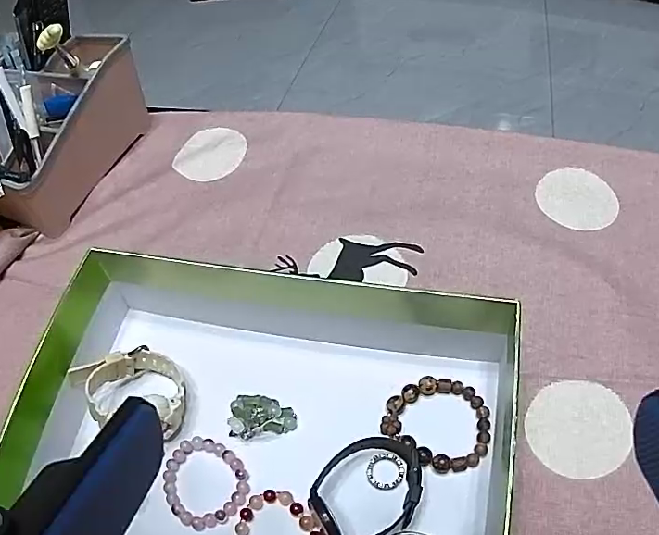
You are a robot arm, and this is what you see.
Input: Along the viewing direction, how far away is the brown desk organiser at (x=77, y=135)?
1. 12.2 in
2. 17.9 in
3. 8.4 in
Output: 2.
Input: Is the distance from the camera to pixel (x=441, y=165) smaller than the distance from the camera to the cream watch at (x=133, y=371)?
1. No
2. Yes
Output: 1.
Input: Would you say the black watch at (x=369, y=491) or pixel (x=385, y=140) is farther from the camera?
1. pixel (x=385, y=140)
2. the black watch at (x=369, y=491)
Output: 1.
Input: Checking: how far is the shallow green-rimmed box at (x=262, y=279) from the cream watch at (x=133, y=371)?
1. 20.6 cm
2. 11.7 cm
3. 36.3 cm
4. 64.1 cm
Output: 2.
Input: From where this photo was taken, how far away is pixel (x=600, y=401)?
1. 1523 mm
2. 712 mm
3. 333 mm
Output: 3.
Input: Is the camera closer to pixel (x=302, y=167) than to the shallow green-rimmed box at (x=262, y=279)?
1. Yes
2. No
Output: 2.
